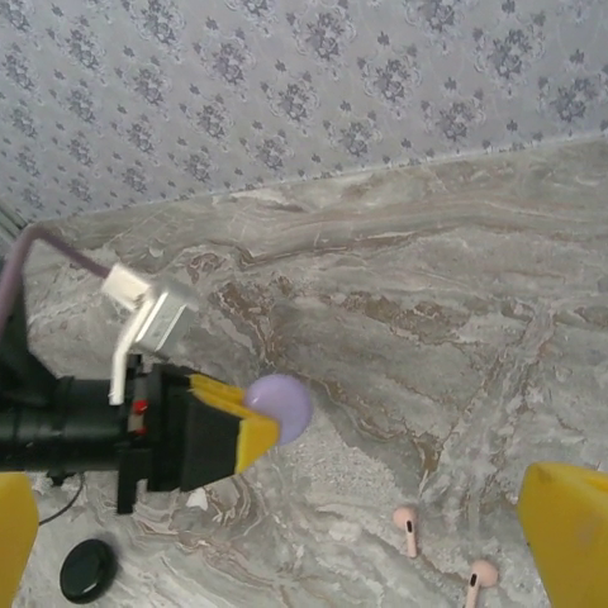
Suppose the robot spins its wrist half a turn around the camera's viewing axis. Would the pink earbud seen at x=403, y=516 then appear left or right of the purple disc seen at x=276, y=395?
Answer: left
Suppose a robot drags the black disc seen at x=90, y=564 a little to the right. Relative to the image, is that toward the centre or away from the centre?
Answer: toward the centre
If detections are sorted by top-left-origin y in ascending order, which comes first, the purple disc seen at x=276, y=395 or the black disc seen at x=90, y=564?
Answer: the purple disc
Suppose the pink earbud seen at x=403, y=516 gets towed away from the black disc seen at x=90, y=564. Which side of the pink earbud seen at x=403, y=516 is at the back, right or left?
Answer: left
